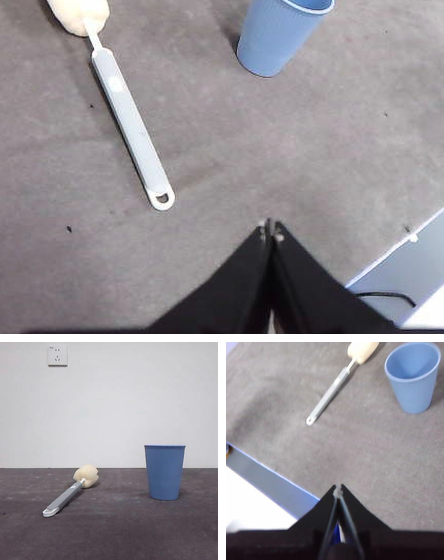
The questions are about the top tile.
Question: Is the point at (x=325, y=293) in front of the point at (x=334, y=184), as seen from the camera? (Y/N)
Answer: Y

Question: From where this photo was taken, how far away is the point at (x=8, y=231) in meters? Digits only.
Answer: 0.342

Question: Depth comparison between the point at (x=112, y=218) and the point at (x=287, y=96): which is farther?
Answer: point at (x=287, y=96)

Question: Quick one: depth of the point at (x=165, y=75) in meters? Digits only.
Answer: 0.475

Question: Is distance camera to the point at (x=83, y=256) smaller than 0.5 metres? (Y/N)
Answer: Y

